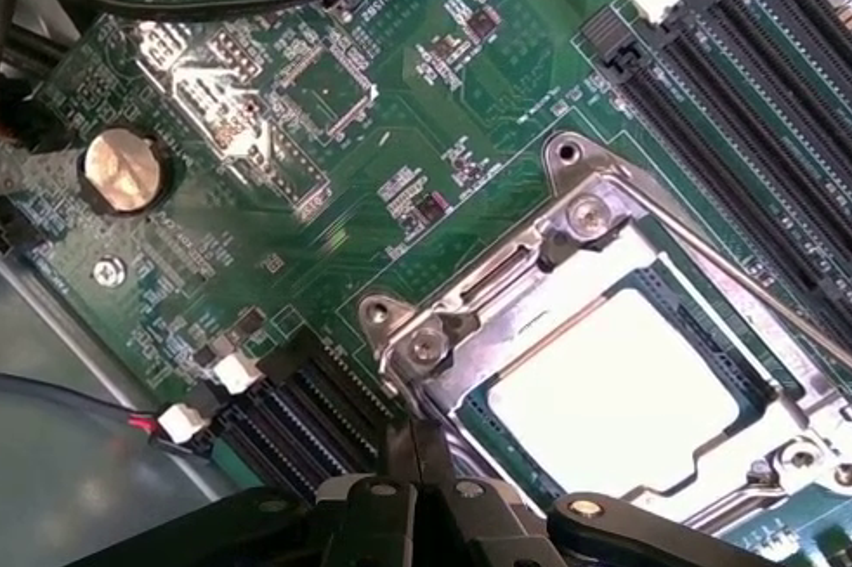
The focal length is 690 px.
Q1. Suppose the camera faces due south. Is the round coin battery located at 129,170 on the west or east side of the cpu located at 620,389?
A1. east

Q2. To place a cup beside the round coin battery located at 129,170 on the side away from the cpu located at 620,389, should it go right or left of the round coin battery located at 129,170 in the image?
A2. left

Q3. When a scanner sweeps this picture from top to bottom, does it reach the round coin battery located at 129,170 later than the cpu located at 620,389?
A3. no

